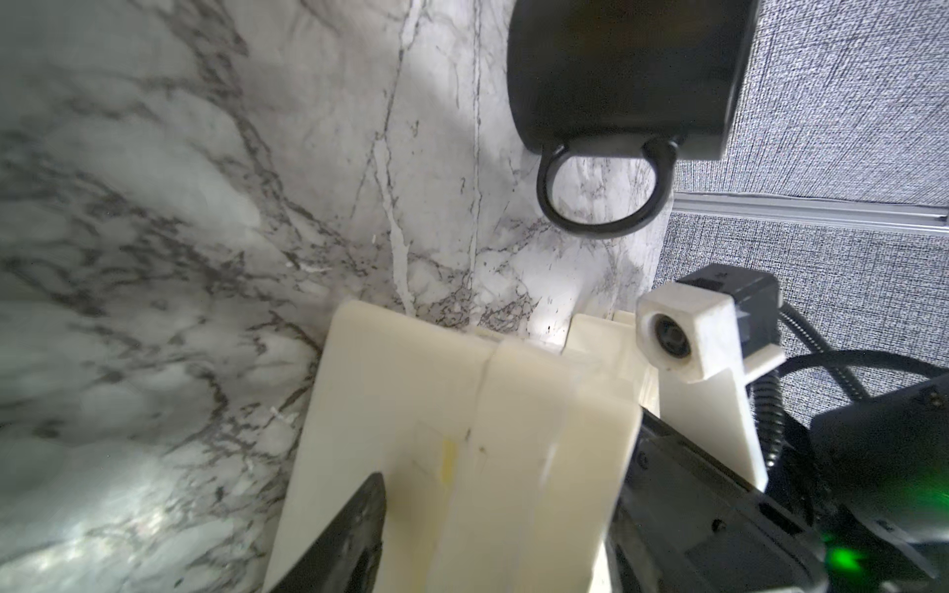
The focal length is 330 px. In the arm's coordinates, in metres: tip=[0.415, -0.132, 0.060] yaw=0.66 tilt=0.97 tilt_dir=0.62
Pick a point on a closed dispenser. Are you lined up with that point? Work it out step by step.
Closed dispenser: at (462, 436)
Going straight down, the gripper lands at: (364, 407)
Error right in the picture ≈ -0.005 m (measured parallel to the ground, though from here the point appears right of the landing spot)
Error up in the picture ≈ 0.021 m (measured parallel to the ground, though from here the point appears below the landing spot)
Picture right, in the arm's axes = (cos(yaw), sin(yaw)) = (cos(0.66), sin(0.66)) = (0.790, 0.613)
Picture up, in the arm's axes = (-sin(yaw), cos(yaw)) = (-0.613, 0.790)
Move = error right × picture right + error up × picture up = -0.005 × (0.790, 0.613) + 0.021 × (-0.613, 0.790) = (-0.017, 0.014) m
New position = tip + move = (0.415, -0.132) + (-0.017, 0.014) = (0.398, -0.118) m
Distance to move = √((-0.017)² + 0.014²) = 0.022 m
Lined up (within 0.02 m)? 0.022 ≥ 0.02, so no
